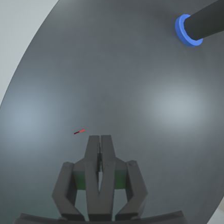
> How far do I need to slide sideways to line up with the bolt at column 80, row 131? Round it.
left by 4 cm
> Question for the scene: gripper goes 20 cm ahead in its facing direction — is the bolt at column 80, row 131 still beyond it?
no
